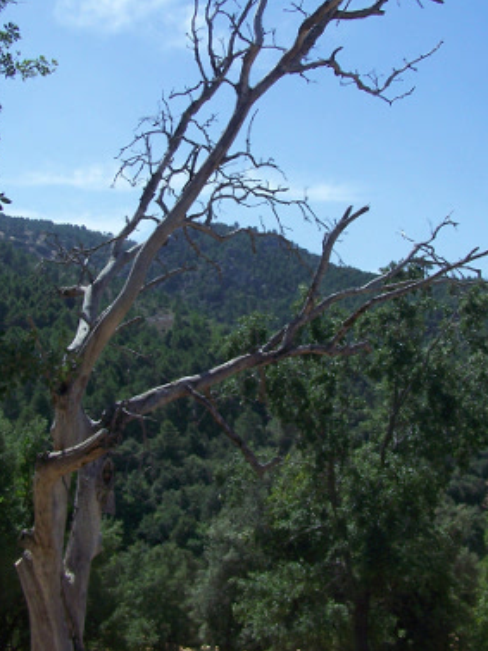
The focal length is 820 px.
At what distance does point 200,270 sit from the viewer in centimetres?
1268

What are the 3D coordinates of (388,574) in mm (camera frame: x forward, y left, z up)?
(17301, -2968, -5060)

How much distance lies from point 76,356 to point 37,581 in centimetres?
248

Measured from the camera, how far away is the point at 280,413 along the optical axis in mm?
17205

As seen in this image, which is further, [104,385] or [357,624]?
[104,385]

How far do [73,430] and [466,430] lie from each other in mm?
9979

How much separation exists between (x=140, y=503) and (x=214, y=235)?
5191cm

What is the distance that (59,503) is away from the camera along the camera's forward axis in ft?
30.3

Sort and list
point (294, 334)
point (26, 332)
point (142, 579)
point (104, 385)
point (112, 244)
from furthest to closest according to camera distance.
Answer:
point (104, 385), point (142, 579), point (112, 244), point (294, 334), point (26, 332)

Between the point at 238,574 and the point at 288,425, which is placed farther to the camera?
the point at 238,574

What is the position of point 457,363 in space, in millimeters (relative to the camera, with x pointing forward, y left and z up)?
(17449, -4498, -781)

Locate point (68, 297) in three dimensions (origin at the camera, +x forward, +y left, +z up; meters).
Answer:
(11.14, 2.38, 0.38)

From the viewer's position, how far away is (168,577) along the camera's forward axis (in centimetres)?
3729

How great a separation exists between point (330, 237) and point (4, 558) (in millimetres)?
13879

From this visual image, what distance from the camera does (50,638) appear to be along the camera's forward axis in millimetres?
9257

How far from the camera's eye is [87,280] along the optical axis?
11.2m

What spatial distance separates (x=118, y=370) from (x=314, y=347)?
166ft

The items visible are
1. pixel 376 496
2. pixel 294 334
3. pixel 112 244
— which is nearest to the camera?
pixel 294 334

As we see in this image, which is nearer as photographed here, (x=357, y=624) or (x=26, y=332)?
(x=26, y=332)

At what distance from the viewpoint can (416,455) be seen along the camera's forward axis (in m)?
17.3

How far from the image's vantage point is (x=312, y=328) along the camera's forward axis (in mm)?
17065

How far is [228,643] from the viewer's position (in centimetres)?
2504

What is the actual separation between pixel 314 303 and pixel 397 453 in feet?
28.4
